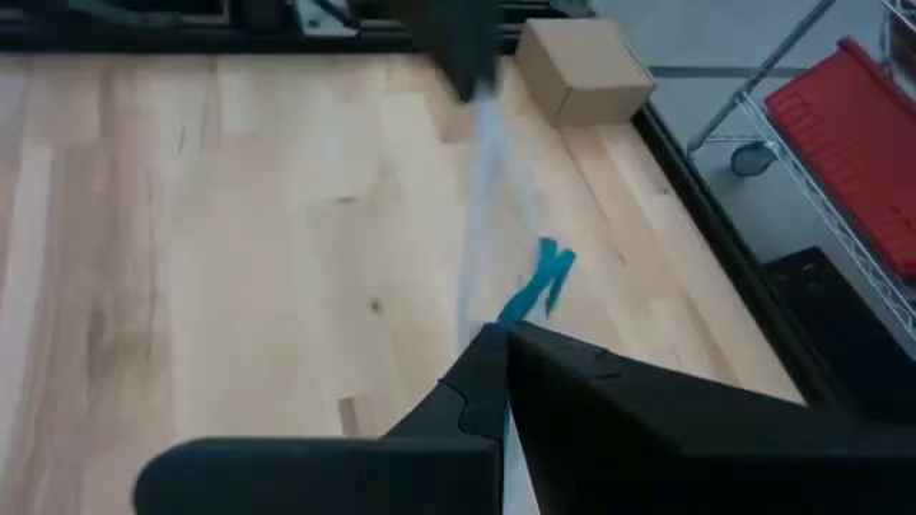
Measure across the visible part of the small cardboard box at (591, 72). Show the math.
True span ~ 13.2 cm
Edge pixels: (520, 72), (649, 72)
Span in the image = 649 - 520 = 129 px
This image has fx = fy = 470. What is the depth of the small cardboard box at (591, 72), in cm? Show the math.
Distance from the camera = focal length * true span / span in the image = 470 * 13.2 / 129 = 48.1 cm
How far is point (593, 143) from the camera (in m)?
0.476
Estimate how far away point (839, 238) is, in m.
1.068
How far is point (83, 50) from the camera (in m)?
0.379
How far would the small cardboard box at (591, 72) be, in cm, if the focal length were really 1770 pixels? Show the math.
Distance from the camera = focal length * true span / span in the image = 1770 * 13.2 / 129 = 181.1 cm
